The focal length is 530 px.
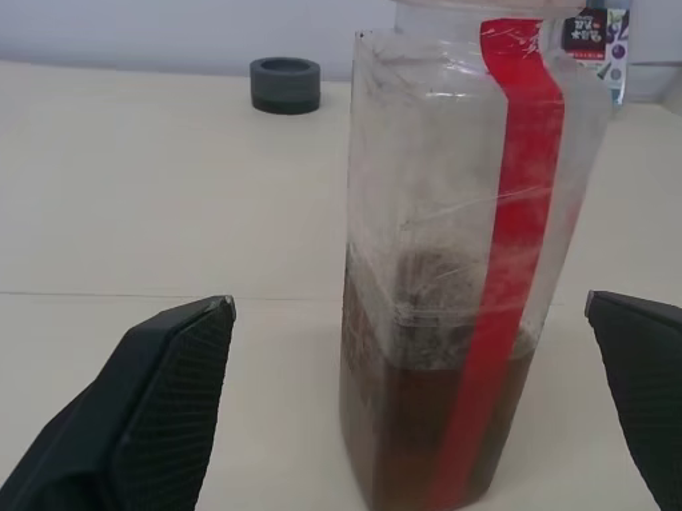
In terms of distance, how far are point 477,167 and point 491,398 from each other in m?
0.067

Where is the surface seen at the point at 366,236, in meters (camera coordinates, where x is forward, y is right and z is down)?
(0.133, 0.007, -0.005)

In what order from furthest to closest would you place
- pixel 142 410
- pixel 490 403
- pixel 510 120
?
1. pixel 490 403
2. pixel 510 120
3. pixel 142 410

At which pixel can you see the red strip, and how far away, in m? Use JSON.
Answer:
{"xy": [506, 248], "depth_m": 0.114}

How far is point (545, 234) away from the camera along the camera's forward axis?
11.3 centimetres

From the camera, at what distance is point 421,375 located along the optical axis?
0.430ft

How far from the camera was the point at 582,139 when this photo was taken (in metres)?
0.103

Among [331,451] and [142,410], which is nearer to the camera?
[142,410]

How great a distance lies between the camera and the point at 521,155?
10.2 centimetres

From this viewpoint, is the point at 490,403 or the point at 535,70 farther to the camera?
the point at 490,403

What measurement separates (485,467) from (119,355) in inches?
4.77

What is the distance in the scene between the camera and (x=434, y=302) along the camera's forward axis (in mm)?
120

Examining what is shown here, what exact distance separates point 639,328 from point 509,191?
0.123ft

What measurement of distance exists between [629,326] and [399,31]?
0.076m

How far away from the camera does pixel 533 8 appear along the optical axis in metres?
0.099

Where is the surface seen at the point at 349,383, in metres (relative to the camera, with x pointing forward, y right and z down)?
(0.174, 0.003, 0.042)

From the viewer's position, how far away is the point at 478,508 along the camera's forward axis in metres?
0.167

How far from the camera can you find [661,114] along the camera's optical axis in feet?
1.864
